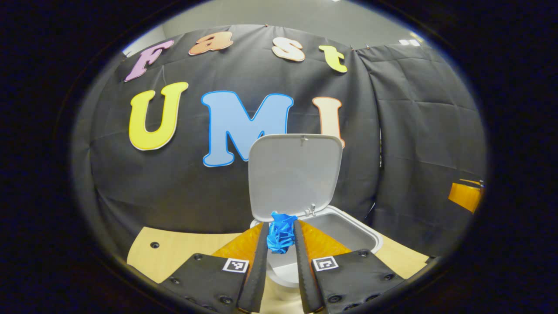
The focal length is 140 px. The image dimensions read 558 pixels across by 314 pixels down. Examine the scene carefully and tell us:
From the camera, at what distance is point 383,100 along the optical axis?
648 mm

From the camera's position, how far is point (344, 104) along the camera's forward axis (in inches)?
28.75

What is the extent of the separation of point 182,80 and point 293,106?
0.569 m

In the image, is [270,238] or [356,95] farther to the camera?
[356,95]

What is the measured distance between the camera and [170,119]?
44.2 centimetres

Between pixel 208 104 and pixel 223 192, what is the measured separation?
0.439 m

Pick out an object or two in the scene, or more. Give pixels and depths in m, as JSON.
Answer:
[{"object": "crumpled paper", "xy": [280, 231], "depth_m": 0.122}, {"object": "bin", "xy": [344, 231], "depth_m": 0.315}]

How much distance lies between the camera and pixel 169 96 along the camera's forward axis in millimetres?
417

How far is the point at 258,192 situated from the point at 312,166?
0.135m

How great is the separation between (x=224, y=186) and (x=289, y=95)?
573 mm

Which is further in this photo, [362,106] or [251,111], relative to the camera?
[362,106]

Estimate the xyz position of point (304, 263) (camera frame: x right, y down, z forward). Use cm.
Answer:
(1.5, 7.4, 6.3)

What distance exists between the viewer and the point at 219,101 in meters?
0.505

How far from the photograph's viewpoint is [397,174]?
57.9cm

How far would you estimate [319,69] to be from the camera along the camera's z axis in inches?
25.65

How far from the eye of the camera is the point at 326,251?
0.075 m

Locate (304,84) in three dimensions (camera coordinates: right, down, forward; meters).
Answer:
(0.136, -0.455, 0.633)
